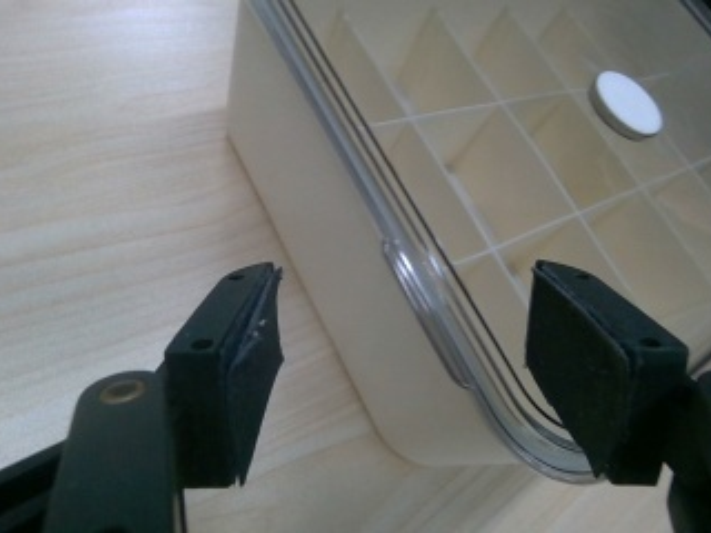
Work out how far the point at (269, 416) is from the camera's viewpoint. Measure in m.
Roughly 0.173 m from the viewpoint.
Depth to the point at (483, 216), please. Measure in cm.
Maybe 24.7 cm.
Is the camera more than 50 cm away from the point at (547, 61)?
no
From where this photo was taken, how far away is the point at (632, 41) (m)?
Its depth is about 0.292 m.
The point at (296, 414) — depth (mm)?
Around 177 mm.
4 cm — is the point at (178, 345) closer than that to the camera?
no
